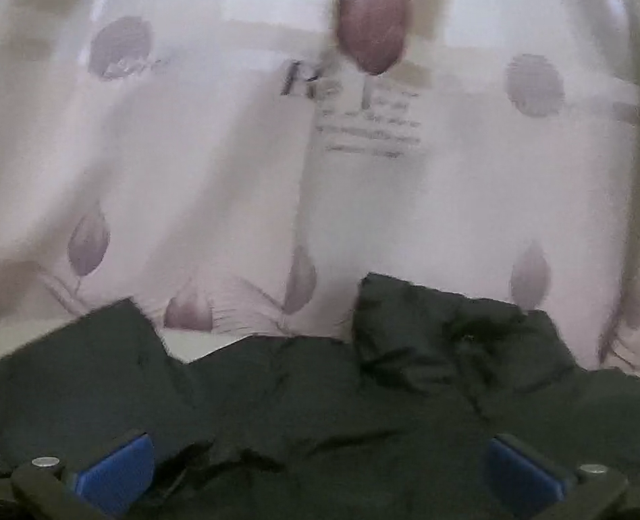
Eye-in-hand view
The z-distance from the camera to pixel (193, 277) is 57 cm.
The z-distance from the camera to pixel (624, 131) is 54 cm.
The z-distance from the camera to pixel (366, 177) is 51 cm.
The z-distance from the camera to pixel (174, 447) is 26 cm.
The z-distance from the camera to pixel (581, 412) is 39 cm.
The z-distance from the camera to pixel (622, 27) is 51 cm.
